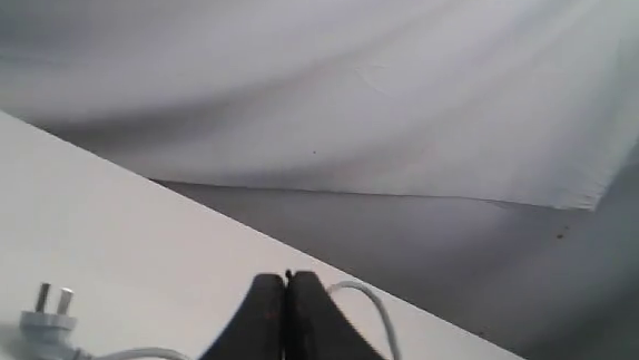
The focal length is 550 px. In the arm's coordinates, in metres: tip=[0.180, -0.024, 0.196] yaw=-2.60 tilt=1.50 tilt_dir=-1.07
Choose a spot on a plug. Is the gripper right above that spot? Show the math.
Plug: pixel (48, 319)
Going straight down, the gripper lands: below the picture
Gap right in the picture ~ -0.061 m
Gap up in the picture ~ 0.201 m
Picture right, in the arm's axes = (cos(yaw), sin(yaw)) = (cos(-2.60), sin(-2.60)) = (-0.857, -0.516)
Picture up, in the arm's axes = (-sin(yaw), cos(yaw)) = (0.516, -0.857)
Move = gap right * picture right + gap up * picture up = -0.061 * (-0.857, -0.516) + 0.201 * (0.516, -0.857) = (0.156, -0.141) m
New position = tip + move = (0.180, -0.024) + (0.156, -0.141) = (0.336, -0.165) m
Length of the move = sqrt(0.156**2 + (-0.141)**2) = 0.210 m
Lined up (within 0.02 m)? 0.210 >= 0.02, so no
